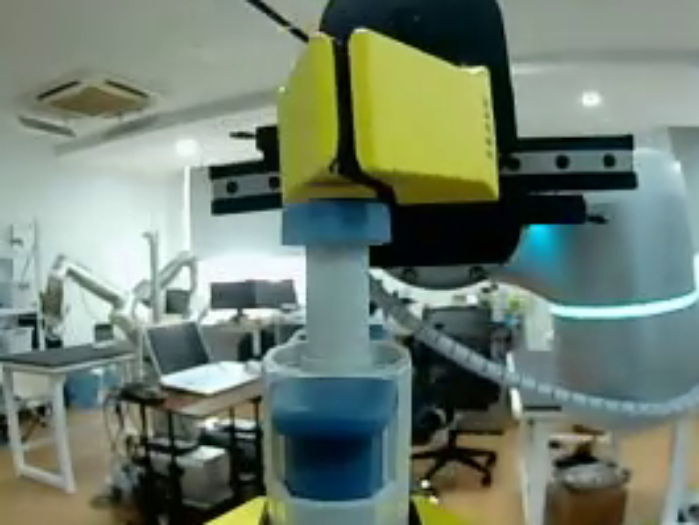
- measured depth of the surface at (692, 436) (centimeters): 322.4
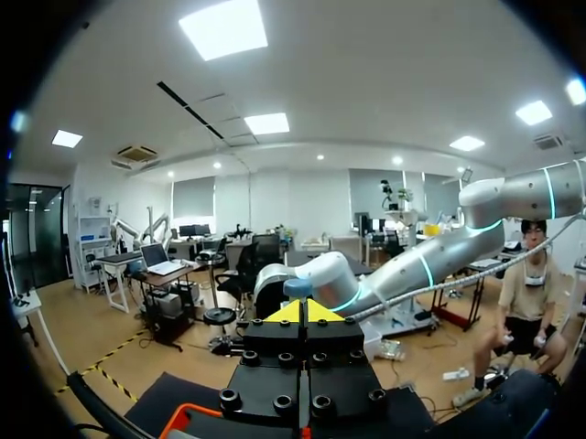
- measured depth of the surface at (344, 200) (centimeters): 489.9
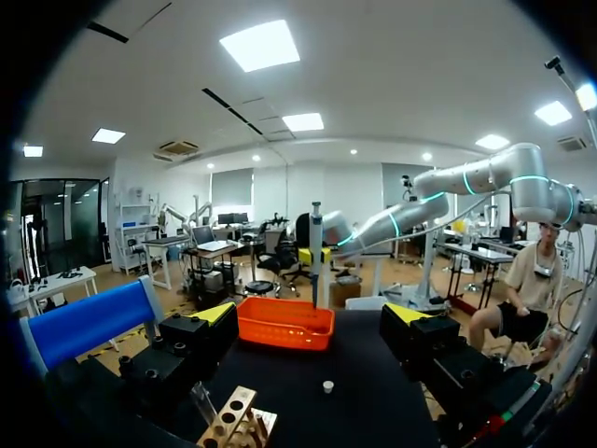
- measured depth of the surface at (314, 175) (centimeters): 516.1
